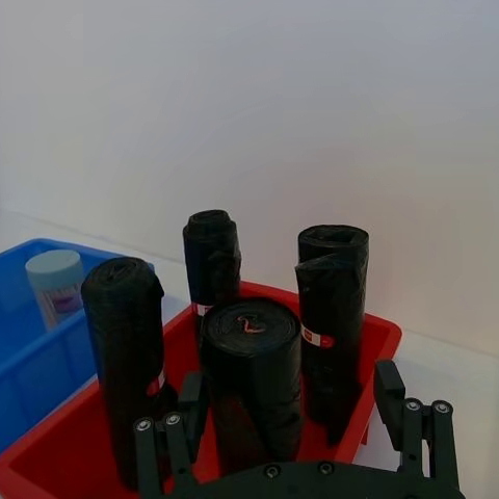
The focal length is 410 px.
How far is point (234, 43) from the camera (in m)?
0.41
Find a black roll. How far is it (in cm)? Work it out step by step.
Position in the image: (122, 291)
Edge pixels: (99, 379), (163, 366)
Span in pixels = √((163 − 99)² + (379 − 366)²) = 65 px
Actual span ≈ 3.6 cm
Distance from the camera = focal length × actual span ÷ span in pixels = 410 × 3.6 ÷ 65 = 22.7 cm
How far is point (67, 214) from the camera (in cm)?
65.9
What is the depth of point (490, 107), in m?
0.33
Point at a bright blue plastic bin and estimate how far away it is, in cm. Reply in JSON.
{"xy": [16, 369], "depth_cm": 30.0}
